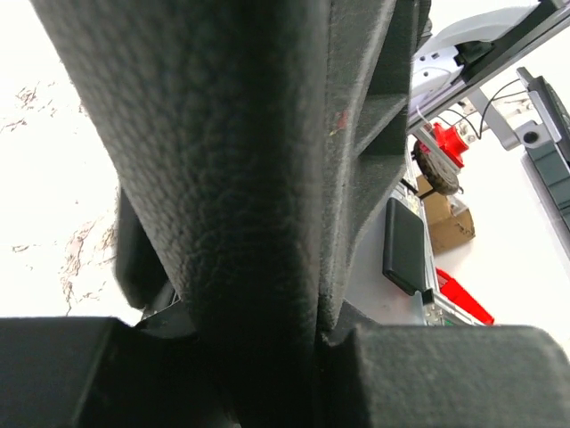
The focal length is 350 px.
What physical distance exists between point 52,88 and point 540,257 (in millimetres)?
2428

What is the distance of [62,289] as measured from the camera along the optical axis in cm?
31.4

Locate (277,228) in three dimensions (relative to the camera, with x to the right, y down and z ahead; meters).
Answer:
(-0.002, 0.002, 0.056)

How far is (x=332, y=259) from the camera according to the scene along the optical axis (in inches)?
2.82

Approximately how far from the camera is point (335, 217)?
0.07 meters

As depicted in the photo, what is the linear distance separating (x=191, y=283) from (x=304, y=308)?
0.070ft

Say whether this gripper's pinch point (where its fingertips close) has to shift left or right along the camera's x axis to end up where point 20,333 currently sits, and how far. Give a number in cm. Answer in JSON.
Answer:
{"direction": "left", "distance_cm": 1.9}

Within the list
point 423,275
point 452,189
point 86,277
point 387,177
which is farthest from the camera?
point 452,189

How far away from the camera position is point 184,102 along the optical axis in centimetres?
4.5

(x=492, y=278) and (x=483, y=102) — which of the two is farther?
(x=492, y=278)

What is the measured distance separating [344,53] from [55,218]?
35.5 cm

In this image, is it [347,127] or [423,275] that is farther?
[423,275]

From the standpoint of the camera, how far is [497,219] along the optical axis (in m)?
2.35

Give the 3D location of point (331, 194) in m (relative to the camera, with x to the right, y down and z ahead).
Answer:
(0.009, -0.005, 0.069)

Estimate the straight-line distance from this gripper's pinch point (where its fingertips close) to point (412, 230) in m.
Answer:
0.70

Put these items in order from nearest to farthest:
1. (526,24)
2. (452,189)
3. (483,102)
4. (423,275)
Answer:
(526,24) < (483,102) < (423,275) < (452,189)

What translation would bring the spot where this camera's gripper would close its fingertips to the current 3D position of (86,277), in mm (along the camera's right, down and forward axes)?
(-186, 38, 182)

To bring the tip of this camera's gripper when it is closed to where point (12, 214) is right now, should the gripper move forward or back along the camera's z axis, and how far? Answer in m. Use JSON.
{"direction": "forward", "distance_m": 0.164}

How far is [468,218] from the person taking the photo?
245.5 centimetres

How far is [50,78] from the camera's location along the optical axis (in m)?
0.40

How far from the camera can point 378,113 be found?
0.11m

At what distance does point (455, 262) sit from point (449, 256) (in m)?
0.08

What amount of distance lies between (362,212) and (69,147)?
384 mm

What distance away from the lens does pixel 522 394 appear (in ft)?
0.10

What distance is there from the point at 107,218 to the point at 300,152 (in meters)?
0.37

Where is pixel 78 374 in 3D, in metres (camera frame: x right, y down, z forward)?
(-0.019, 0.014, 0.031)

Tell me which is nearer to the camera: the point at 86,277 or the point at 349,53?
the point at 349,53
